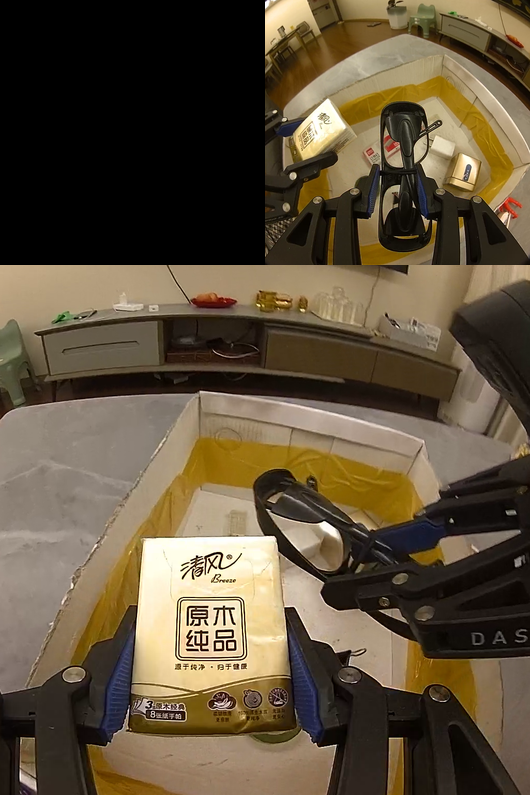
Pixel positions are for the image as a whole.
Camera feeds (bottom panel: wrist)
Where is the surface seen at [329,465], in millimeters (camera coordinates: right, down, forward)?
(66, -64, 309)

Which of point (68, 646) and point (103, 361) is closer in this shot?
point (68, 646)

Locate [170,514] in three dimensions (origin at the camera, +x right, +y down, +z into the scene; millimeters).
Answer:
(-78, -12, 252)

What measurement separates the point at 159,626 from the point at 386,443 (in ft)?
0.863

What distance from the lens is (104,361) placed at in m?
1.248

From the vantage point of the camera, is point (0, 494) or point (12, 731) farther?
point (0, 494)

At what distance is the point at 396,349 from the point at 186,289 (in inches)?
45.07

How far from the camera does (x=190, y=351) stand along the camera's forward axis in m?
1.367

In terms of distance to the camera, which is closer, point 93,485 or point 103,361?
point 93,485

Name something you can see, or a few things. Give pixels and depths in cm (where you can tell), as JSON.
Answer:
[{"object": "tape roll", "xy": [274, 737]}, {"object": "gold tissue pack", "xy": [208, 631], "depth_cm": 9.9}, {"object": "white box", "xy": [305, 423], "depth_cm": 27.9}]

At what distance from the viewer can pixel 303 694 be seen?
0.264 feet

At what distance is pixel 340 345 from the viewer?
4.346 feet

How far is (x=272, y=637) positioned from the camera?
0.101 meters

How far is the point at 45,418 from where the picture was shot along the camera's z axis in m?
0.440

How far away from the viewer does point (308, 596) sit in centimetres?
28.4

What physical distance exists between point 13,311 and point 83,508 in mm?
1881

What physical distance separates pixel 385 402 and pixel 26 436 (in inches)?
70.88

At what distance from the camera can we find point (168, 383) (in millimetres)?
1534
